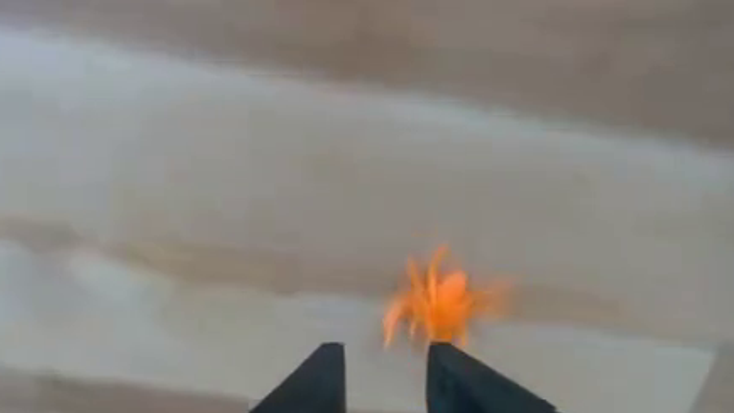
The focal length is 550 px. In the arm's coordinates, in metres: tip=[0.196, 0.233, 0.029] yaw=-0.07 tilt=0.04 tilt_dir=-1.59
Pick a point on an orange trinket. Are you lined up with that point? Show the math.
Orange trinket: at (442, 303)
Going straight down, the gripper lands at: (378, 278)
Error right in the image ≈ 0.018 m
Error up in the image ≈ -0.008 m
Image right, in the arm's axes = (cos(yaw), sin(yaw)) = (cos(-0.07), sin(-0.07)) = (0.998, -0.070)
Image up, in the arm's axes = (-sin(yaw), cos(yaw)) = (0.070, 0.998)
Move = error right × image right + error up × image up = 0.018 × (0.998, -0.070) + (-0.008) × (0.070, 0.998) = (0.017, -0.009) m
New position = tip + move = (0.196, 0.233) + (0.017, -0.009) = (0.213, 0.224) m
Length of the move = √(0.017² + (-0.009)²) = 0.019 m
Lined up (within 0.02 m)? 0.019 < 0.02, so yes
